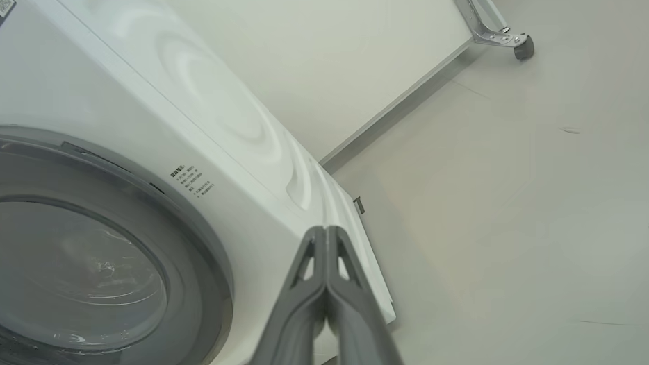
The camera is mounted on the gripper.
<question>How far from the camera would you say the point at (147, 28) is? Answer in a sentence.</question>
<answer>I'd estimate 55.0 cm.</answer>
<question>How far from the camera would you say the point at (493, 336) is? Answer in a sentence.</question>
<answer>I'd estimate 50.5 cm.</answer>
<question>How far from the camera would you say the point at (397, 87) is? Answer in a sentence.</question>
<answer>I'd estimate 110.9 cm.</answer>
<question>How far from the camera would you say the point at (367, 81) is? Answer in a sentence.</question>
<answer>I'd estimate 108.8 cm.</answer>
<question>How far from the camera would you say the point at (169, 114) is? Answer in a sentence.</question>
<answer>I'd estimate 41.3 cm.</answer>
